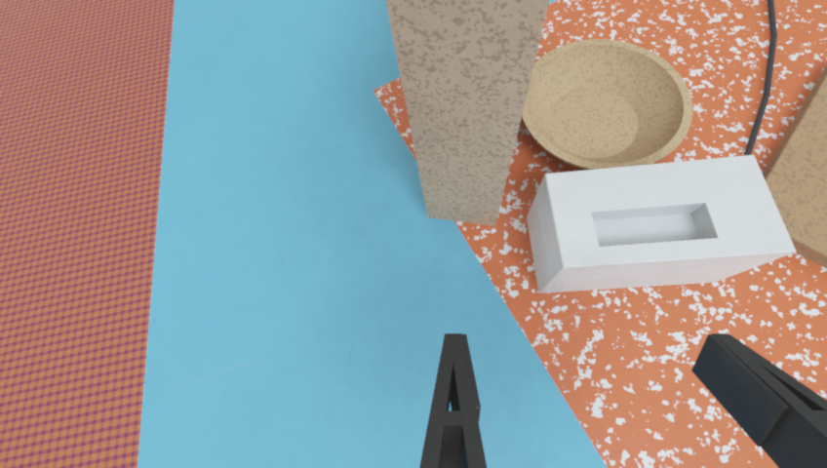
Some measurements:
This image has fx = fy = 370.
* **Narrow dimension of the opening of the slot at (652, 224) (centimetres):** 1.7
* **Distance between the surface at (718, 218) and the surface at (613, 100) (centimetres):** 11.6
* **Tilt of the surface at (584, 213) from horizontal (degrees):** 0
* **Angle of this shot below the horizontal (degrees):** 68
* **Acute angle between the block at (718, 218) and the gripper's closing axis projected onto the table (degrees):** 2
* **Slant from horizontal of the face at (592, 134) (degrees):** 0
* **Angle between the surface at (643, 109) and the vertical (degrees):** 47
